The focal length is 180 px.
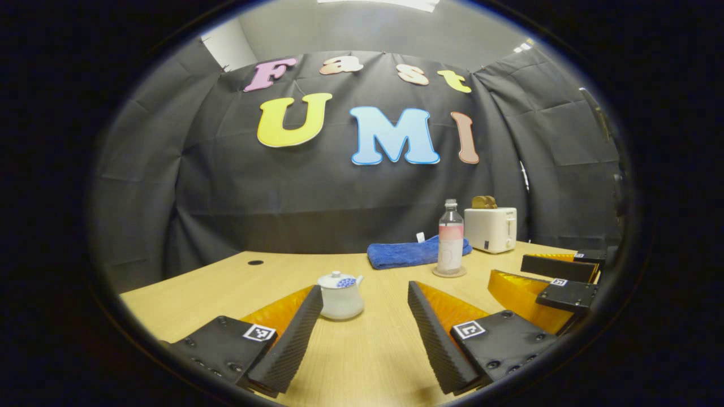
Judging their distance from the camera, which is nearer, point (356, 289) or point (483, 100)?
point (356, 289)

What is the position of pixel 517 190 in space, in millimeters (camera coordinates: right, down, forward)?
(863, -115, 725)

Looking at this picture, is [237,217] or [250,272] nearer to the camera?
[250,272]

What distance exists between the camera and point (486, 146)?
726 millimetres

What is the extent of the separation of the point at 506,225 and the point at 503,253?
0.375 feet

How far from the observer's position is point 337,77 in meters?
0.71

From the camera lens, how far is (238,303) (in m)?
0.24

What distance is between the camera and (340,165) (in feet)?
2.25

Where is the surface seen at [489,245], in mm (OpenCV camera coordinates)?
(424, 139, 485)

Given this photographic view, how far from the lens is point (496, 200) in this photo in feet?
2.36

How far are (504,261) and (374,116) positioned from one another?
31.65 inches

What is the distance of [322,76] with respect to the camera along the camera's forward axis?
2.305 feet

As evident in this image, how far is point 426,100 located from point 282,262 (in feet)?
3.41

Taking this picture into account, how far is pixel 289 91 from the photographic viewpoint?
68.9 centimetres

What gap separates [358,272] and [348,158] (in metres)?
0.48

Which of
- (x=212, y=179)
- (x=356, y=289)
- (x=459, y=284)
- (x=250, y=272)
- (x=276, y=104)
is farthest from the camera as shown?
(x=276, y=104)

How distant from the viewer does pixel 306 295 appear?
115mm

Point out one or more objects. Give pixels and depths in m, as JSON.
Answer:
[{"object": "pale wooden table", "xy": [226, 282], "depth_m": 0.319}, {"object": "small white lidded teapot", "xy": [340, 295], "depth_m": 0.239}]
